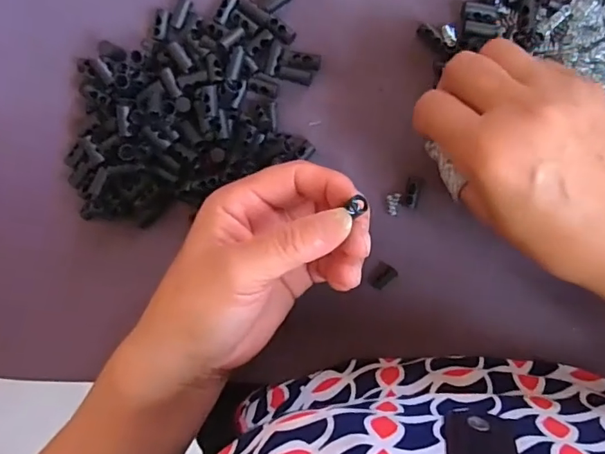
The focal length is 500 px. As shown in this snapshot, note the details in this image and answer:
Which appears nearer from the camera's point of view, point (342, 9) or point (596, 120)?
point (596, 120)

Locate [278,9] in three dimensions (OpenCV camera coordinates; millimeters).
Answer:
(-14, -129, 298)

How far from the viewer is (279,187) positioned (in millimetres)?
250

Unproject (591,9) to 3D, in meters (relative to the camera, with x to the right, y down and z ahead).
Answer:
(0.159, -0.120, 0.262)

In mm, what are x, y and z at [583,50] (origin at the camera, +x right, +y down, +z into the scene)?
(153, -96, 260)

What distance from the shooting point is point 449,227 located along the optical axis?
0.287 metres

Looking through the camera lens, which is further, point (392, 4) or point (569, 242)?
point (392, 4)

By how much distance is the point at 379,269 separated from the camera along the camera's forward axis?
31.0cm

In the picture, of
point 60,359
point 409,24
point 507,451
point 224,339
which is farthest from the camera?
point 60,359

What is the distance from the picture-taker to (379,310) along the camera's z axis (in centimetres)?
31.3

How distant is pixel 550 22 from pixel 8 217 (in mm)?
363

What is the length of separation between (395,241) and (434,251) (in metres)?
0.025

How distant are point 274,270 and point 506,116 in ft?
0.399

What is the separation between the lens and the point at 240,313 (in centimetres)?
23.6

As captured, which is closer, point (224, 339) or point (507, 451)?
point (507, 451)

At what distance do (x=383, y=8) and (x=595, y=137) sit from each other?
5.77 inches

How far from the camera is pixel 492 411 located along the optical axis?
237 mm

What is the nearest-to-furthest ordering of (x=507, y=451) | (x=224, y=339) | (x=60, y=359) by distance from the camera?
(x=507, y=451)
(x=224, y=339)
(x=60, y=359)

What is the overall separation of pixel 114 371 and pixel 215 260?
84 millimetres

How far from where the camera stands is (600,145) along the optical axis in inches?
8.14

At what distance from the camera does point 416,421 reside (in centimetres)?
22.4

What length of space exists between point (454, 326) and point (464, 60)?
152mm

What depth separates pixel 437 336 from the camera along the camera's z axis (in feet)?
0.976
